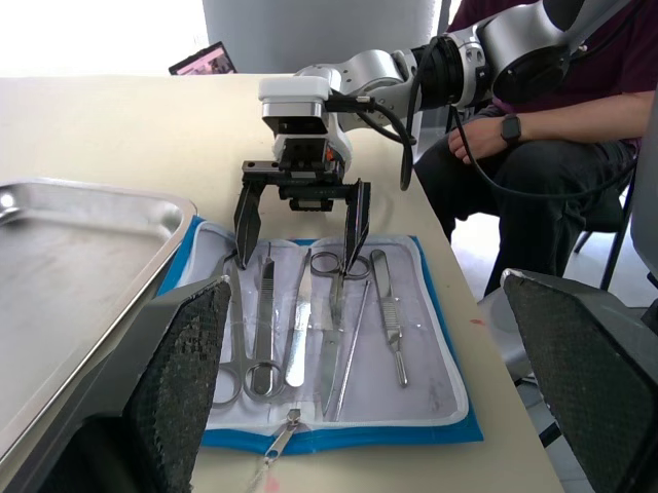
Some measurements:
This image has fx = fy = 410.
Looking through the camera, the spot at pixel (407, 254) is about 30.6 centimeters away.
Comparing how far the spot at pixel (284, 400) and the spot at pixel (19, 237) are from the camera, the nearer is the spot at pixel (284, 400).
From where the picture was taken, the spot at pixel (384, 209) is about 36.0 centimeters away.
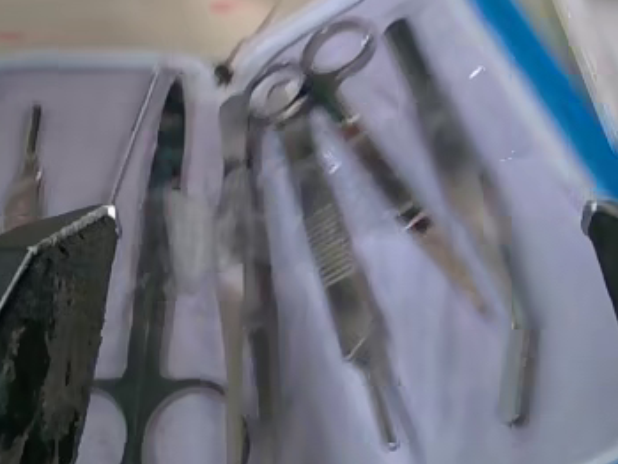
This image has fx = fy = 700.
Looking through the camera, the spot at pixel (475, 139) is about 17.7 centimeters away.
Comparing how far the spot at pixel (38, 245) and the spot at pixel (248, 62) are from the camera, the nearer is the spot at pixel (38, 245).
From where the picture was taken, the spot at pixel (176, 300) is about 16.2 centimeters away.
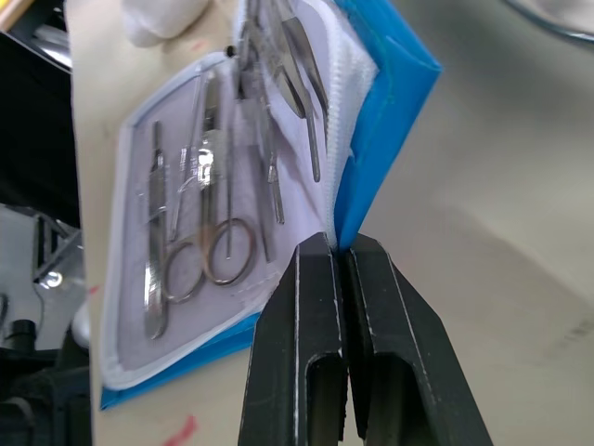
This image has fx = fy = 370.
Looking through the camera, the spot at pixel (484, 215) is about 11.1 centimeters away.
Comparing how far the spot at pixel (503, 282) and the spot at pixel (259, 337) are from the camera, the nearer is the spot at pixel (259, 337).
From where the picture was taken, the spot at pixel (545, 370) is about 8.8 centimeters away.
